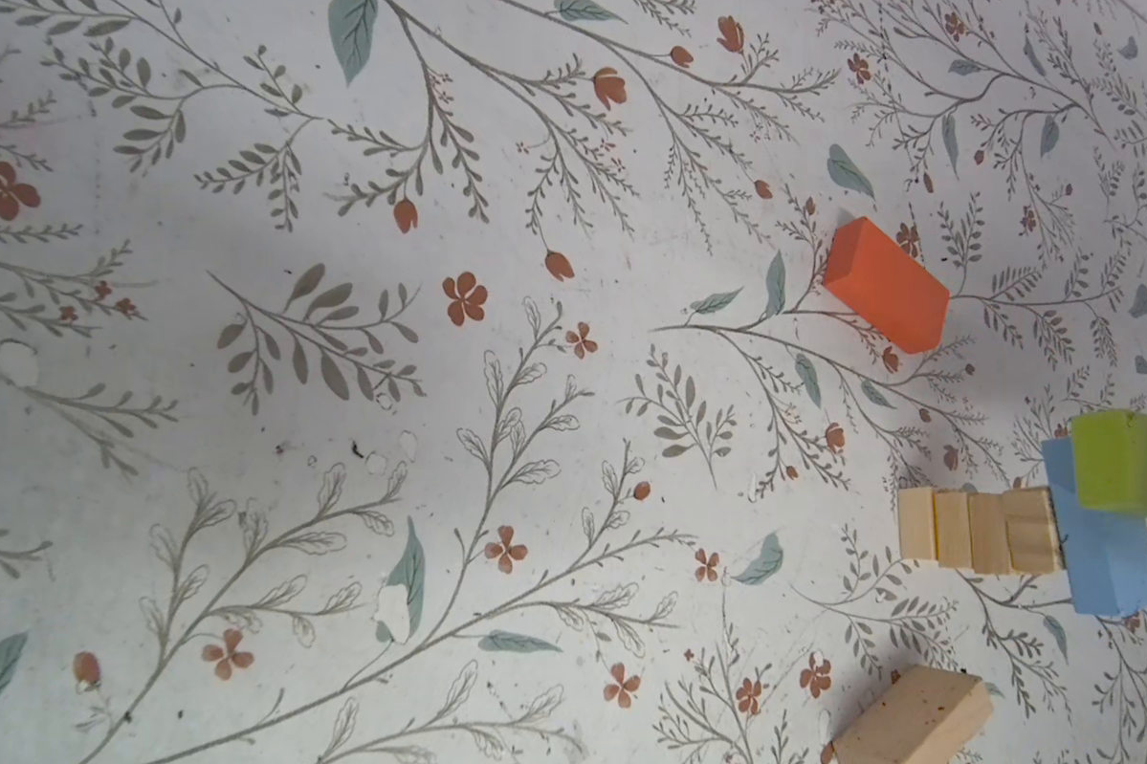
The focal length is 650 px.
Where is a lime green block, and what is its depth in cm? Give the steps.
Position in the image: (1146, 468)
Opposite edges: (1145, 415), (1145, 516)
Span in pixels = 516 - 415 = 101 px
Real span ≈ 3.1 cm
Distance from the camera = focal length · real span / span in pixels = 650 · 3.1 / 101 = 20.0 cm
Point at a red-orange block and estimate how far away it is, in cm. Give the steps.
Position in the image: (878, 280)
Opposite edges: (833, 242), (942, 333)
Span in pixels = √((942 - 833)² + (333 - 242)²) = 142 px
Real span ≈ 6.7 cm
Distance from the camera = focal length · real span / span in pixels = 650 · 6.7 / 142 = 30.7 cm
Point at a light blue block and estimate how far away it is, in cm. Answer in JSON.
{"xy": [1108, 551], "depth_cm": 22.6}
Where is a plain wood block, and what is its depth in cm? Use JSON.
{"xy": [929, 714], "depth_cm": 25.2}
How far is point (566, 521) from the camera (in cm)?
22.4
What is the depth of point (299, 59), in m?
0.203
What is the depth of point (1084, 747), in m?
0.331
